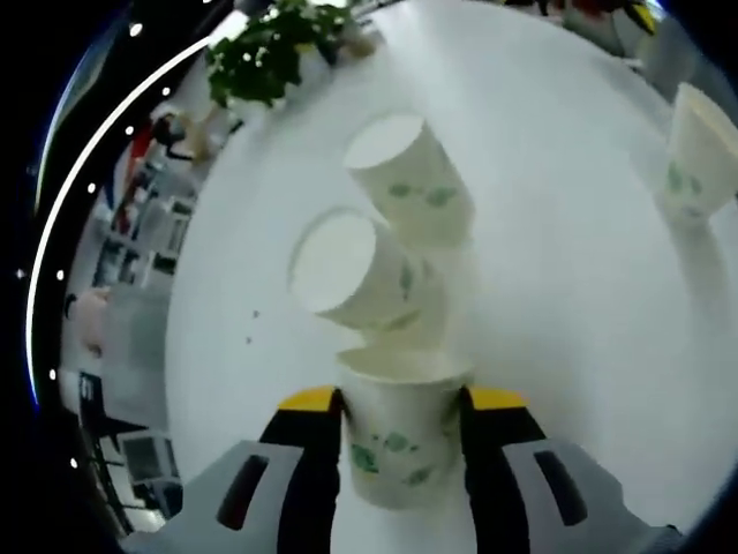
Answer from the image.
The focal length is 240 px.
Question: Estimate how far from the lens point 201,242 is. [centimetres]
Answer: About 47.5cm

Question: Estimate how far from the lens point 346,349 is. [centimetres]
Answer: About 19.2cm

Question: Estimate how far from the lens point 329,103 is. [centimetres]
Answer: About 36.2cm

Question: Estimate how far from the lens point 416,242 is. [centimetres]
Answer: About 17.1cm

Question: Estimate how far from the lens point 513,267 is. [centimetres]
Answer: About 15.2cm

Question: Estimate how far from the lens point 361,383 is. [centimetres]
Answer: About 9.3cm

